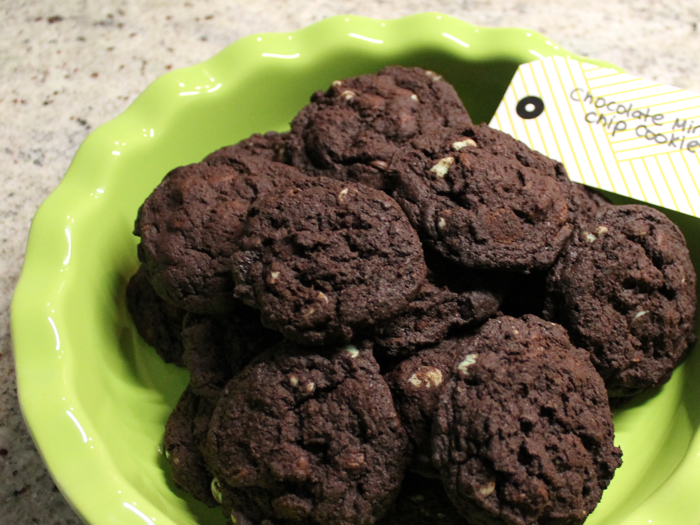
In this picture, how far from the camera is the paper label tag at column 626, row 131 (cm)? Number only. 36.7
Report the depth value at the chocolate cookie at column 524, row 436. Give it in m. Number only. 0.286
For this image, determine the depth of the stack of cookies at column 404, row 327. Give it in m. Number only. 0.312
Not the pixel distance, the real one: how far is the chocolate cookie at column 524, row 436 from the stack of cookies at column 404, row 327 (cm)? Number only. 5.6
